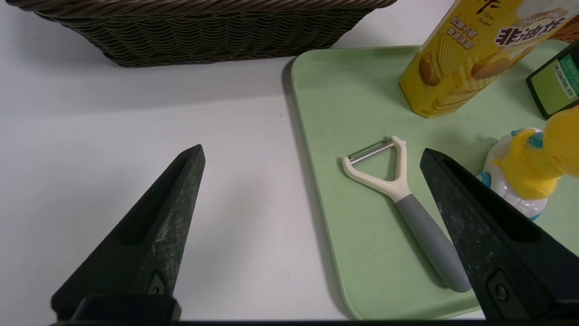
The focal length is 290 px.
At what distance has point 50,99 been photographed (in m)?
0.263

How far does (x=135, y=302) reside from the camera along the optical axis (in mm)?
59

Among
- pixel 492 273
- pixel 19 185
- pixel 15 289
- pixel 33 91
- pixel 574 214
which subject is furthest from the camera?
pixel 574 214

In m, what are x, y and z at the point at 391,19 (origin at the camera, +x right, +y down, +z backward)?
(0.131, -0.184, -0.368)

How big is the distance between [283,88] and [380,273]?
19.7cm

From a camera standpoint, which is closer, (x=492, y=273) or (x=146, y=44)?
(x=492, y=273)

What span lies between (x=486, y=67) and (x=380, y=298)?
0.205 meters

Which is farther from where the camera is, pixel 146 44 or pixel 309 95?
pixel 309 95

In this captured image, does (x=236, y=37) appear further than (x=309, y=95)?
No

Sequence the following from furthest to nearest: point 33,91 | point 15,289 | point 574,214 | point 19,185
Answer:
point 574,214 > point 33,91 > point 19,185 > point 15,289

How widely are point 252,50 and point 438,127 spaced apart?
20.9 centimetres

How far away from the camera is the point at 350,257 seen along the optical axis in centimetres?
24.0

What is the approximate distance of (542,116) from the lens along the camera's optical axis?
334 millimetres

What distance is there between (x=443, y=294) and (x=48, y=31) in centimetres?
44.7

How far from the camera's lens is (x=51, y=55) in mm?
283

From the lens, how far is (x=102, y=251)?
72 millimetres

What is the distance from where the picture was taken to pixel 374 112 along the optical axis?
30.2 centimetres

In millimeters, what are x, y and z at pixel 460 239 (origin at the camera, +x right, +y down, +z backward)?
(56, 24, -95)

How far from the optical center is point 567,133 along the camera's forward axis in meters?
0.201

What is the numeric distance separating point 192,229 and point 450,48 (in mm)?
260

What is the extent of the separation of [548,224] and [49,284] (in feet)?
1.399

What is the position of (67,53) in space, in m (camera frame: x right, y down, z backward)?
(-0.220, -0.110, -0.286)

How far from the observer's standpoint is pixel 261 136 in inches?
10.91
